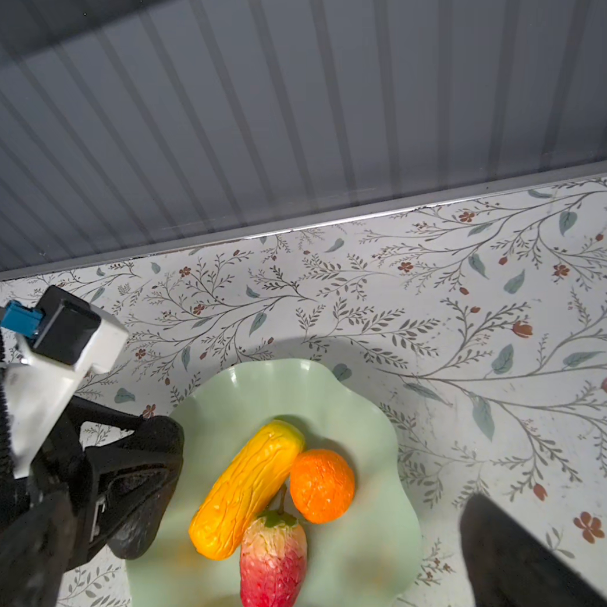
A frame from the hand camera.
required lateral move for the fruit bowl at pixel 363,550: right
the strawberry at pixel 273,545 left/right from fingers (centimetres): 0.6 to the right
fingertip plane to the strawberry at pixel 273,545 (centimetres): 11.1
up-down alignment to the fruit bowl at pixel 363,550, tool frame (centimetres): 19.1 down
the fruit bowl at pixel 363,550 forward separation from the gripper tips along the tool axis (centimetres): 10.9
